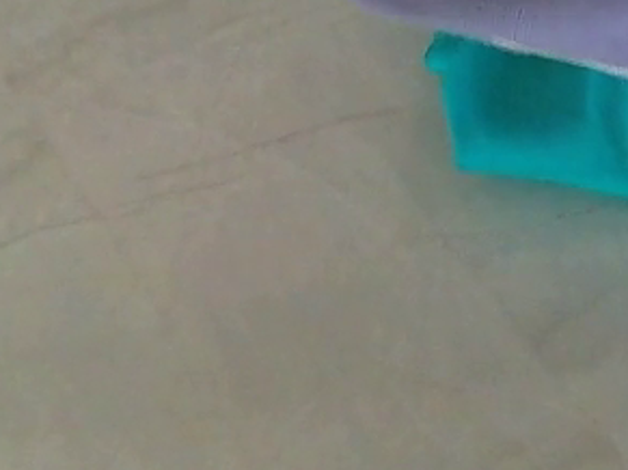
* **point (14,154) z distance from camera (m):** 0.197
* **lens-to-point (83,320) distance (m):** 0.176
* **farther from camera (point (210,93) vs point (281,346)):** point (210,93)
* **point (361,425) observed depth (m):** 0.157
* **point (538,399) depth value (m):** 0.153
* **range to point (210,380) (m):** 0.165
